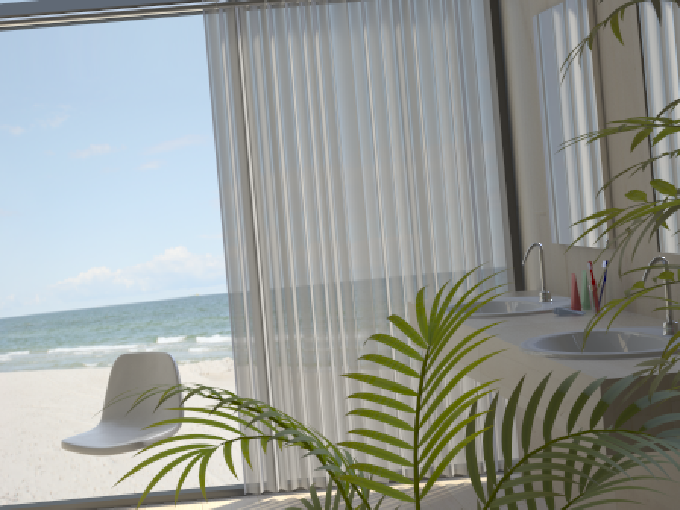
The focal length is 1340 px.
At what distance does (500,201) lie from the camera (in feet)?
18.6

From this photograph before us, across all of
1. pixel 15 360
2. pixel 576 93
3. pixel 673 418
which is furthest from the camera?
pixel 15 360

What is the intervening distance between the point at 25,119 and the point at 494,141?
10.8 m

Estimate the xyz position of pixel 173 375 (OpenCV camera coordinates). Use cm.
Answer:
(-65, 47, 525)

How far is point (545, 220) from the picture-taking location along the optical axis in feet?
17.7

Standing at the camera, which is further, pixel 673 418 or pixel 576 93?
pixel 576 93

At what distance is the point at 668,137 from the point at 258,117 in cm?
196

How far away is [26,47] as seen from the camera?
15.5 metres

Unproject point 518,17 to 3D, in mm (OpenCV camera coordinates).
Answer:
(715, -960, 5496)

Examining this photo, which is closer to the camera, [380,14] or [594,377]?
[594,377]

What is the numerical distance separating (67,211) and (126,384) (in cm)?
1061

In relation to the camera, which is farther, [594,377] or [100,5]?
[100,5]

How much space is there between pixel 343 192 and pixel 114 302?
10.6 meters

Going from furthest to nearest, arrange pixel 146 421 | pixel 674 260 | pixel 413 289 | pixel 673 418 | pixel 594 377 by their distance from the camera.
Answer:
pixel 413 289 > pixel 146 421 > pixel 674 260 > pixel 594 377 > pixel 673 418

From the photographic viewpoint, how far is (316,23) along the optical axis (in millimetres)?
5577

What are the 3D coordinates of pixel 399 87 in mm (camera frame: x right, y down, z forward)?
(246, -695, 5597)

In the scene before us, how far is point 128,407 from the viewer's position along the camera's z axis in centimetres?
533

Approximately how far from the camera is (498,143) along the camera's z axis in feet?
18.6

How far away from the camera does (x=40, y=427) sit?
15.7 metres

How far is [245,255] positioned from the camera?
5.60 meters

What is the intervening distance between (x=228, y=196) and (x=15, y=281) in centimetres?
1057

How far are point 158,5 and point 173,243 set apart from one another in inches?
408

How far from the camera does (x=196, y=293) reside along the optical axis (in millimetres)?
15856
